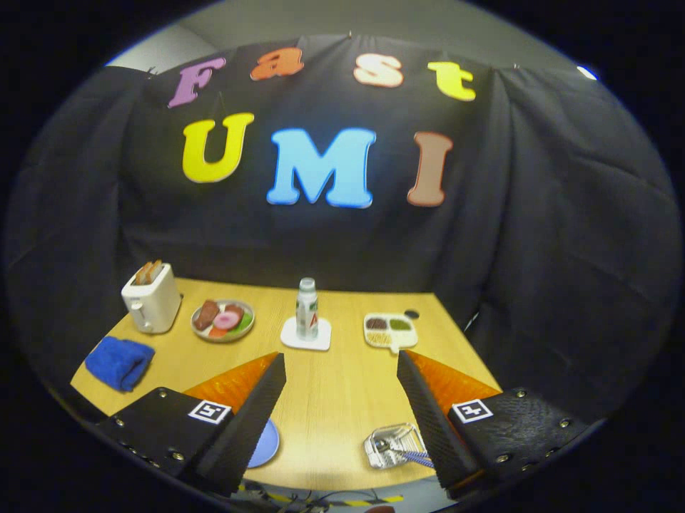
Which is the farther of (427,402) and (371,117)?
(371,117)

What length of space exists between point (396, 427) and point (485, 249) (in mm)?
701

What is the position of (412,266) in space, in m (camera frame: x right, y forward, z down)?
(0.248, 0.808, 0.041)

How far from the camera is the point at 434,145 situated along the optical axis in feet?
2.063

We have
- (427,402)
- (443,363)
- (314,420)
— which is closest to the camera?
(427,402)

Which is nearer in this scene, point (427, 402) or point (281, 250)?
point (427, 402)

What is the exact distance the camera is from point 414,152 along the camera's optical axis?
2.108ft

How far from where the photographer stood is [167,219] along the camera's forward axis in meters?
0.711

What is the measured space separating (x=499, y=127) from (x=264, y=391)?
92.4cm

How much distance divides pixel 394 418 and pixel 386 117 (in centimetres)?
90.1

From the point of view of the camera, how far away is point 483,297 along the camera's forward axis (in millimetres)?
804

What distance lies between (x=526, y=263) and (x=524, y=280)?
0.067 m

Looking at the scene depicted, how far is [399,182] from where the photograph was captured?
68.7 centimetres

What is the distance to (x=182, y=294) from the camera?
70.4cm

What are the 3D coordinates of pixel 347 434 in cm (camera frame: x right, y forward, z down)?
(0.8, 31.0, 37.6)

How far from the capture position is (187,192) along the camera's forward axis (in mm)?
676

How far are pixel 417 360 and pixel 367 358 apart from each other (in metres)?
0.457

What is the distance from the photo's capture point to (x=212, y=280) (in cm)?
82.0

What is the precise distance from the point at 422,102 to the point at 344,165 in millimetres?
369

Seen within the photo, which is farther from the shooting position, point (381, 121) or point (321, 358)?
point (381, 121)

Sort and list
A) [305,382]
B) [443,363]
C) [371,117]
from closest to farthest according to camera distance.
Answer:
[305,382] < [443,363] < [371,117]

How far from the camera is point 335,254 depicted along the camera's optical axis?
78.3cm

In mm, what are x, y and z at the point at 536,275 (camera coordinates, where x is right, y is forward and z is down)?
(624, 561, 61)
